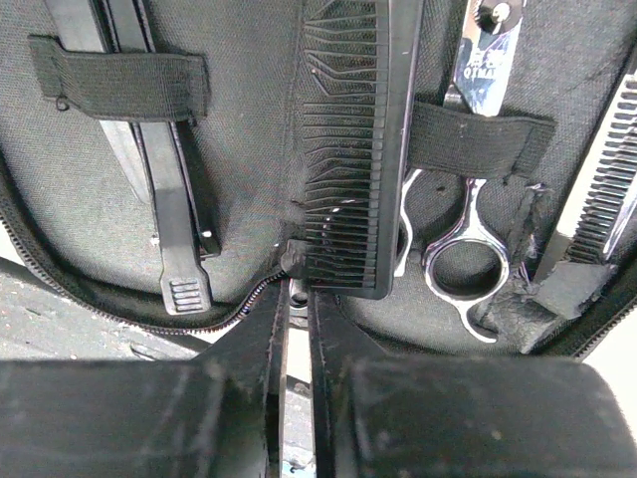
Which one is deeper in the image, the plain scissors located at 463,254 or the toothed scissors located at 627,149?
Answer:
plain scissors
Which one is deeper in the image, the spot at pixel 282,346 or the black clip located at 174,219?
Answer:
black clip located at 174,219
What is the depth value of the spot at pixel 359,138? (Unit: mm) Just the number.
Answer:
107
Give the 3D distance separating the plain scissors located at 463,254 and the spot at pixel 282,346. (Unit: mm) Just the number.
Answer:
66
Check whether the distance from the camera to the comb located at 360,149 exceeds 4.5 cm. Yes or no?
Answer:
yes
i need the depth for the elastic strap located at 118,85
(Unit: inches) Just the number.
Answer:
4.0
